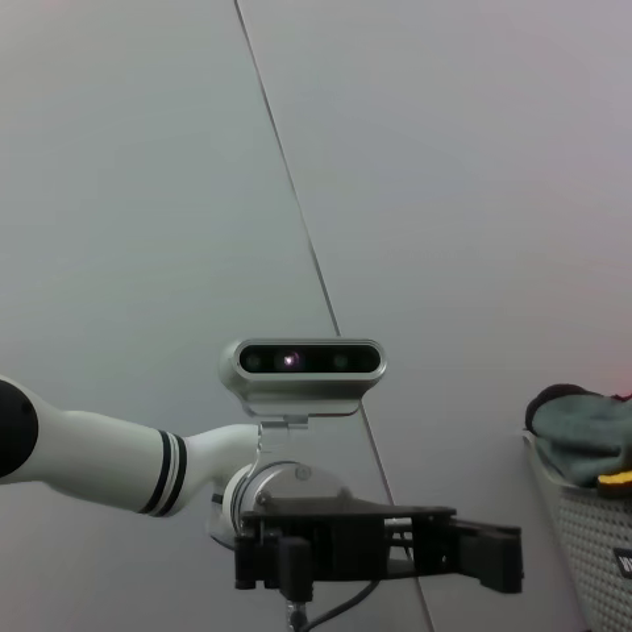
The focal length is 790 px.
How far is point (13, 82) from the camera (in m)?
0.765
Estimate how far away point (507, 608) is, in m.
0.709
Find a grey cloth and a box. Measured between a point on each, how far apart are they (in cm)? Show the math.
Grey cloth: at (578, 432), depth ~ 58.2 cm
Box: at (595, 554), depth ~ 60.8 cm
Difference across the image ~ 9.9 cm
Depth difference = 60.8 - 58.2 = 2.6 cm
Distance = sqrt(difference across the image**2 + depth difference**2) = sqrt(9.9**2 + 2.6**2) = 10.2 cm
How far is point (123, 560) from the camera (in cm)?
71.2
